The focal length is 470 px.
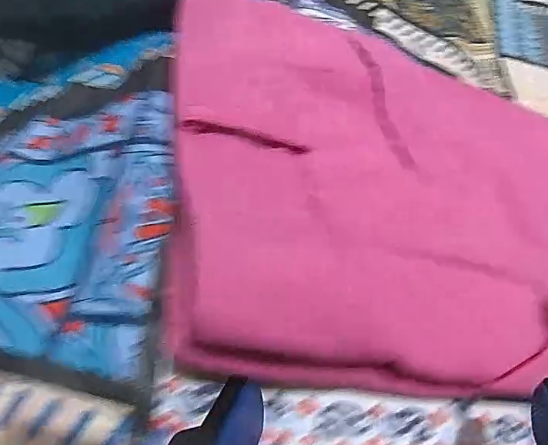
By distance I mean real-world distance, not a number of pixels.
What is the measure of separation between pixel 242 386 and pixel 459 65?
1.109 feet

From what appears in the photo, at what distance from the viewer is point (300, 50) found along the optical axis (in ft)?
0.693

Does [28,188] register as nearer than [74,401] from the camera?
No

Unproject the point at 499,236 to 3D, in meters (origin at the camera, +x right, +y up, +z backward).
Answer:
(0.099, -0.005, -0.192)

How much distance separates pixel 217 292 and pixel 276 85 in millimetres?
99

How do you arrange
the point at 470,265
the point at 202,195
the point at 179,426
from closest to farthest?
the point at 179,426, the point at 202,195, the point at 470,265

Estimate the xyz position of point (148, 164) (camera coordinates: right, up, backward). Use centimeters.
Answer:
(-4.5, 2.0, -16.1)

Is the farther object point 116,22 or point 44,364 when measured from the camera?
point 116,22

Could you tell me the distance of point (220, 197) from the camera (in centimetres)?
14.0

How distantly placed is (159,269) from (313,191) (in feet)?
0.181

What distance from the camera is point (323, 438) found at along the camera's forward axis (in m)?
0.117

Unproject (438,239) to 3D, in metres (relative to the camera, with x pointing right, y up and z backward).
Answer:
(0.059, -0.006, -0.163)

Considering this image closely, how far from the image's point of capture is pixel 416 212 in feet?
0.557

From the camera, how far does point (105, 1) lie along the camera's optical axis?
286mm

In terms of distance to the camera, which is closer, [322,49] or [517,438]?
[517,438]

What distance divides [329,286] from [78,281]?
77 mm

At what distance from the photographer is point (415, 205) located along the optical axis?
6.77 inches

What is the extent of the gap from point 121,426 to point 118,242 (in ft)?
0.186

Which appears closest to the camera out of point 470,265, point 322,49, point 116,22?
point 470,265

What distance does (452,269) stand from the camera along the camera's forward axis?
15.4cm

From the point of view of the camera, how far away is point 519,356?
5.73 inches

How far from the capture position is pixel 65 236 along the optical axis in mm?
150

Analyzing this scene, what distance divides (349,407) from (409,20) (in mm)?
321
